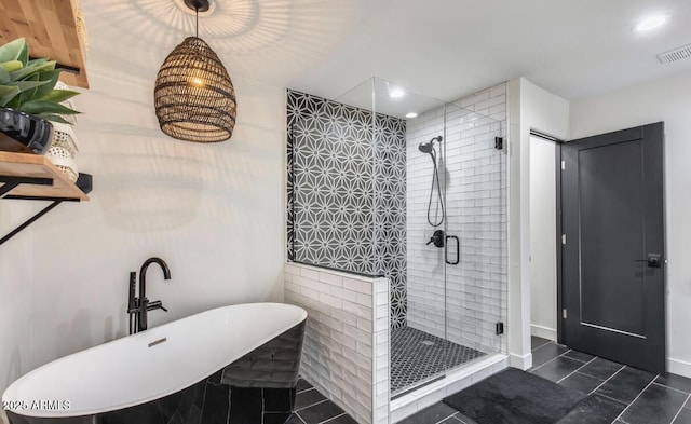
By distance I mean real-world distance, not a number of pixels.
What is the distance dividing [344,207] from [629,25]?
2465mm

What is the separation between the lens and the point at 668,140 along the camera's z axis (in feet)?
9.38

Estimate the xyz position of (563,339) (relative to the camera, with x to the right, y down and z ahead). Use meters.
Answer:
(2.34, 1.37, 3.51)

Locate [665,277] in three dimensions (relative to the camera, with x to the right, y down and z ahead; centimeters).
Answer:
(276, 57, 280)

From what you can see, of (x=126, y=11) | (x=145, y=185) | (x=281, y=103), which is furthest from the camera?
(x=281, y=103)

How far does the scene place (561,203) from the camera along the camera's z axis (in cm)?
351

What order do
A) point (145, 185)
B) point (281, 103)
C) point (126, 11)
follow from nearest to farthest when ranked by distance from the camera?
point (126, 11)
point (145, 185)
point (281, 103)

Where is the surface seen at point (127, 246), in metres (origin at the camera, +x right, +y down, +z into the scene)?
(-1.50, 0.24, 2.25)

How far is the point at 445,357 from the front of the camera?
9.59ft

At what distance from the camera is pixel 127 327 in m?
2.23

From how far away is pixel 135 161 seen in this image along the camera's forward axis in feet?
7.51

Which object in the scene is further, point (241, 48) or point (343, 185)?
point (343, 185)

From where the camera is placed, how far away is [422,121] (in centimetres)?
338

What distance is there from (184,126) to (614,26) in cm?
286

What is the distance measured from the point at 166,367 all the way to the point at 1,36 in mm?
1901

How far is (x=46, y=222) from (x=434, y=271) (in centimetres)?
310

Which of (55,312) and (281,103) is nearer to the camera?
(55,312)

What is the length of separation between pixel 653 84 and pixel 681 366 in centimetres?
247

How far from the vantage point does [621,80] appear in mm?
2957

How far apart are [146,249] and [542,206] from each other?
4.01m

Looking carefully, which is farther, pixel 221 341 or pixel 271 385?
pixel 221 341

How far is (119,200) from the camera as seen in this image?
2223 millimetres

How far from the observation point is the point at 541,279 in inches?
150
